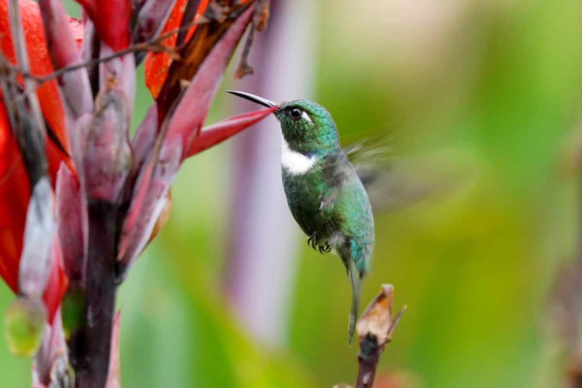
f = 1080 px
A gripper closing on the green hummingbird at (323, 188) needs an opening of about 21 mm.
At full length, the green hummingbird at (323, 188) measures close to 72 mm.
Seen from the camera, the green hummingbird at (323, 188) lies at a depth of 315 mm.
